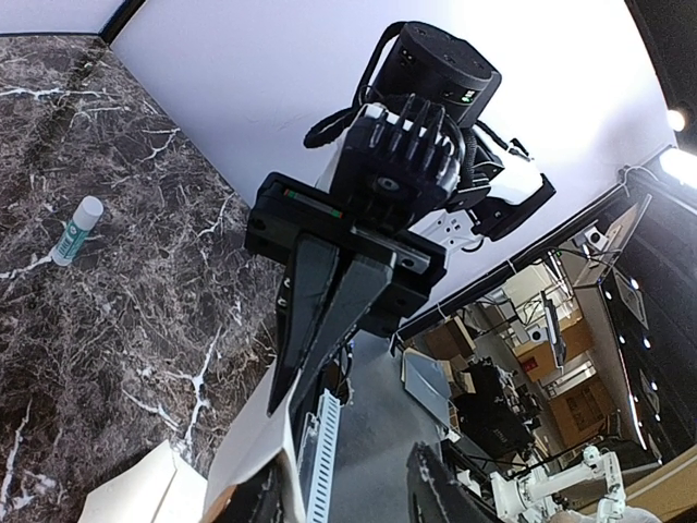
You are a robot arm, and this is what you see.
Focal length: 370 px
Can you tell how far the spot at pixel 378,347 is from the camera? approx. 85.7 cm
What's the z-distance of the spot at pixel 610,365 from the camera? approx. 441.4 cm
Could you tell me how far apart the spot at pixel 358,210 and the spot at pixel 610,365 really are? approx. 606.6 cm
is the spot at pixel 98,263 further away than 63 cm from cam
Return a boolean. false
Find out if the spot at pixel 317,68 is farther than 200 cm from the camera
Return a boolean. false
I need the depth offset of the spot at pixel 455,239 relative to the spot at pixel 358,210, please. approx. 37.2 cm
